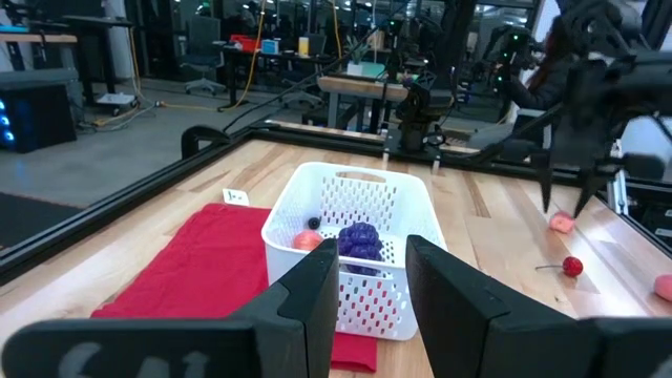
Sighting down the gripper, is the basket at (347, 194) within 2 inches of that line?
no
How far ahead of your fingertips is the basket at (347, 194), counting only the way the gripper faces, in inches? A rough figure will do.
13 inches
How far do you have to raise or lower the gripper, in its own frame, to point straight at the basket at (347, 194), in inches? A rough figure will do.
down by 4 inches
